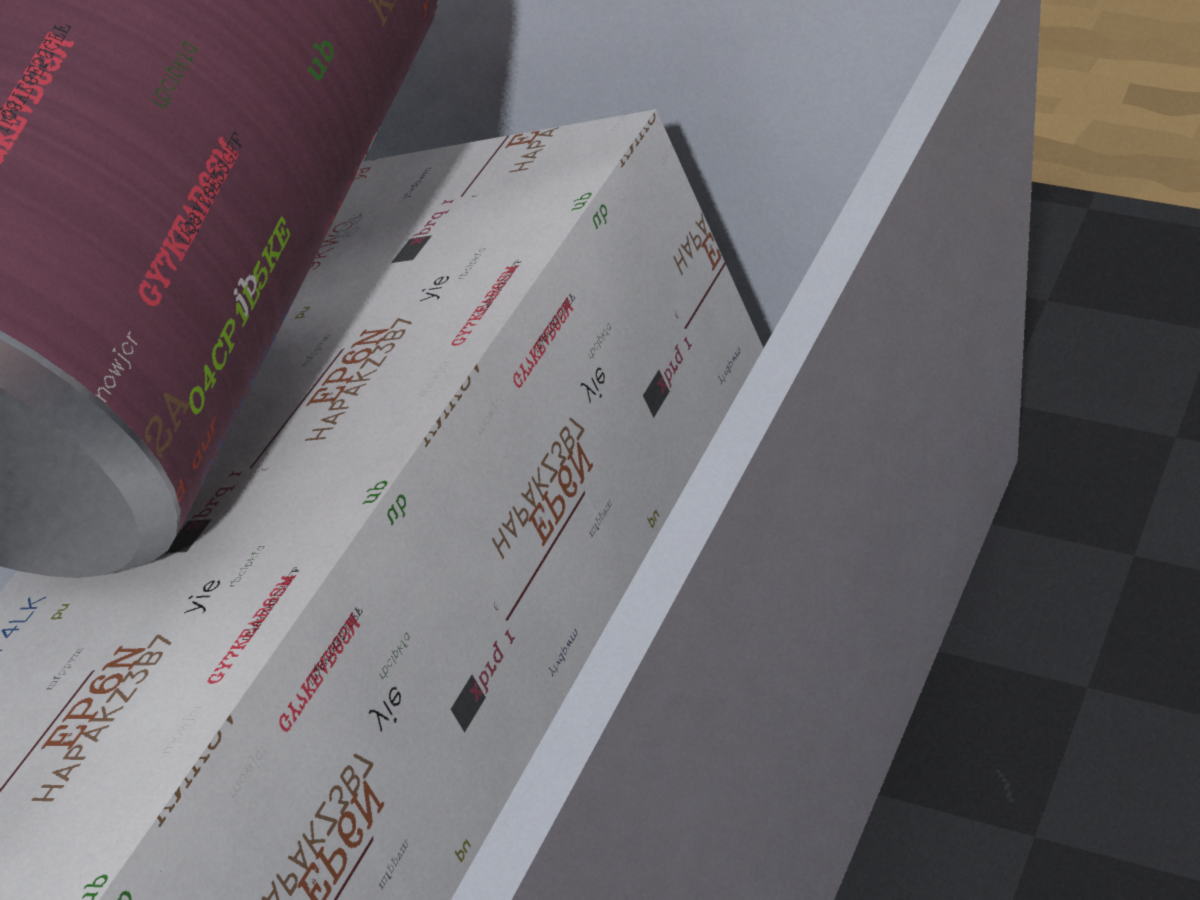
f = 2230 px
Say whether pixel [469, 235] is located less than 70 centimetres from the camera that shot this.
Answer:
Yes
Is pixel [1047, 57] farther from the camera than pixel [165, 705], or is it the other way around?
Answer:
Pixel [1047, 57]
how far pixel [1020, 182] from pixel [609, 614]
Roughly is fine. Don't use digits.
Answer:
Eleven centimetres
Estimate the distance from the camera to pixel [883, 355]. Roughly is fine. Don't use digits.
Answer:
Thirty-two centimetres
What's the distance to pixel [141, 595] from the camera position? Roughly is fine. Don't use digits.
Answer:
Thirty-two centimetres
